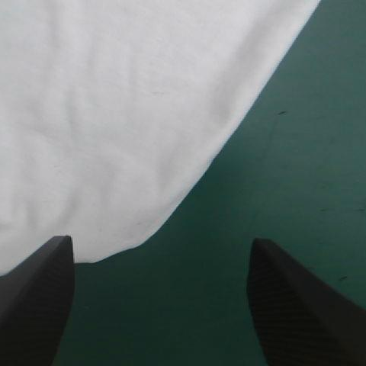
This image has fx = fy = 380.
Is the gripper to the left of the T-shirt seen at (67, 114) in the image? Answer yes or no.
no
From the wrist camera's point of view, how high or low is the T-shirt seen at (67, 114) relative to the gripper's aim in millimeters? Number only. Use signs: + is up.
29
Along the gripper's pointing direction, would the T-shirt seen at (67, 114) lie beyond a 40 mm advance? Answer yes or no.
yes
